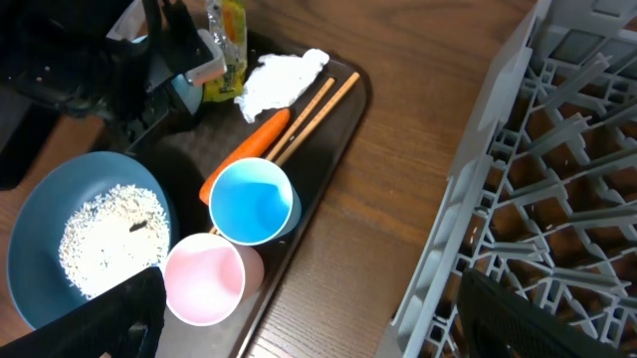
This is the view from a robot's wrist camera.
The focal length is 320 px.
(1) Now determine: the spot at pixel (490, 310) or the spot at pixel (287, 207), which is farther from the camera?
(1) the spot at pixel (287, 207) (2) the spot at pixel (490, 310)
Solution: 1
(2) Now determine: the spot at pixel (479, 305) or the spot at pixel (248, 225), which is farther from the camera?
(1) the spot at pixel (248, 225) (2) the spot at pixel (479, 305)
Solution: 1
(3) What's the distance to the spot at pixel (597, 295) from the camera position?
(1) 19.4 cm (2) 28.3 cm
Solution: 2
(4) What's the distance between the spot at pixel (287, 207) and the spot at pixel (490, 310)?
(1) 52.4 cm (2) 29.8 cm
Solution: 2
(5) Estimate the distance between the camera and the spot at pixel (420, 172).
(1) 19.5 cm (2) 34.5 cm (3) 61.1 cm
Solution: 2
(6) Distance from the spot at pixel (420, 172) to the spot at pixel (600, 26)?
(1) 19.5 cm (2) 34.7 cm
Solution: 1
